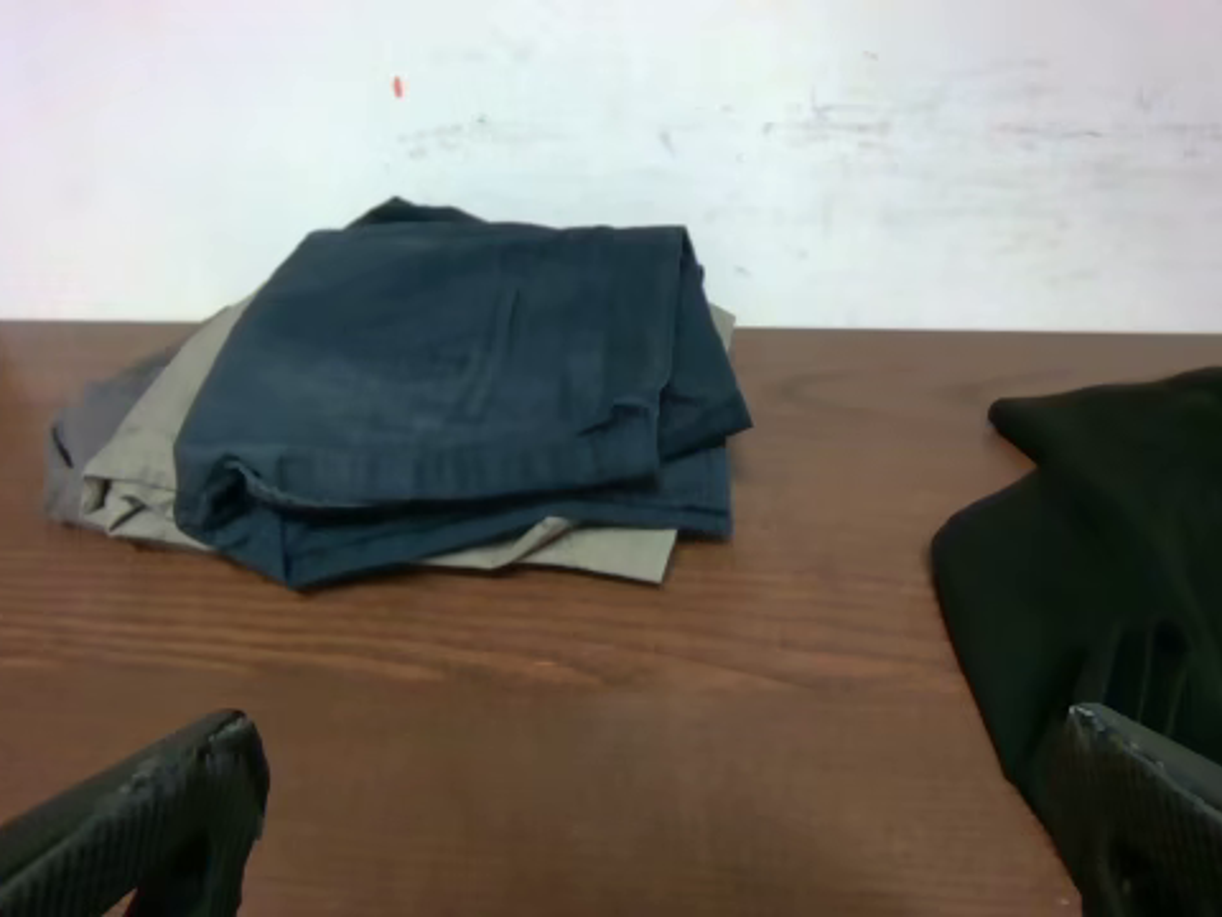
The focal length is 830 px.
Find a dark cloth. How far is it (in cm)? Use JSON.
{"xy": [469, 383], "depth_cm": 41.4}
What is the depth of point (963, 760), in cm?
29.4
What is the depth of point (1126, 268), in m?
0.584
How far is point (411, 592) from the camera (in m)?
0.371
